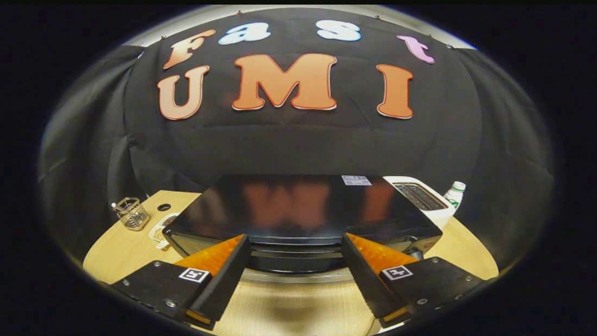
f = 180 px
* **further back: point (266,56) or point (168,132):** Point (168,132).
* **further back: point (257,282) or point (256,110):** Point (256,110).
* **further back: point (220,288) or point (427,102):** Point (427,102).
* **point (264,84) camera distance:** 63 cm.
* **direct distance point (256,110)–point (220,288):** 71 cm.
